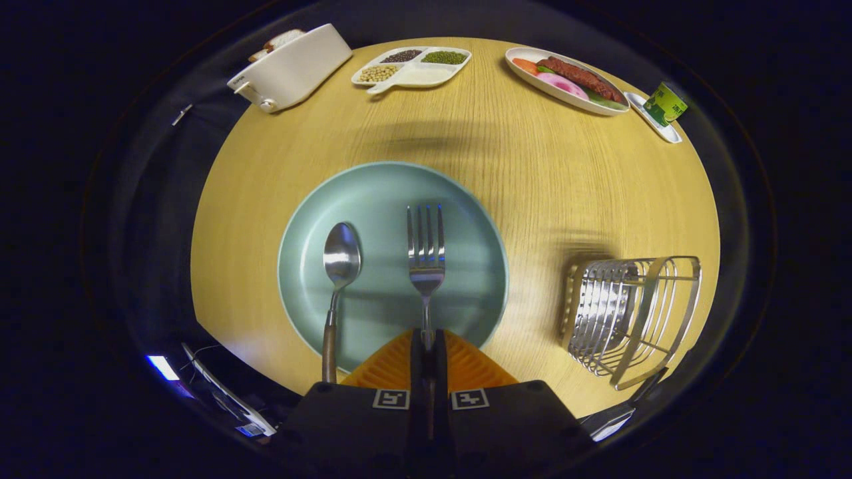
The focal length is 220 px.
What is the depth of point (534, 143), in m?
0.179
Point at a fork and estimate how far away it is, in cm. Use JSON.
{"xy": [430, 277], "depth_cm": 15.4}
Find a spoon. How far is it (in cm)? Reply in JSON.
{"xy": [341, 255], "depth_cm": 18.2}
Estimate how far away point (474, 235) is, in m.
0.172
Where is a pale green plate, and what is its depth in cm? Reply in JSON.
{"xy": [365, 195], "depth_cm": 18.8}
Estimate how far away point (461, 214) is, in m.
0.174
